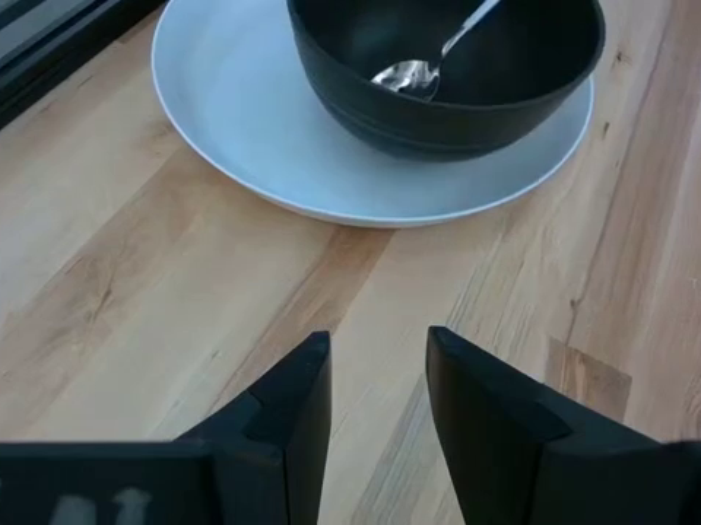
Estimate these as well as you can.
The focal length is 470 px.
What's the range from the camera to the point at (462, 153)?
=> 21.9 centimeters
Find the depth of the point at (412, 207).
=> 24.7 centimeters
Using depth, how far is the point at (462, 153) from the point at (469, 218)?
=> 4.5 centimeters
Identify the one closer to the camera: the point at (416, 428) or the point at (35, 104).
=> the point at (416, 428)
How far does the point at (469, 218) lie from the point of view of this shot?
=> 25.5 centimeters
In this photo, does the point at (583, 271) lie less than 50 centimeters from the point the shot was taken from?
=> yes
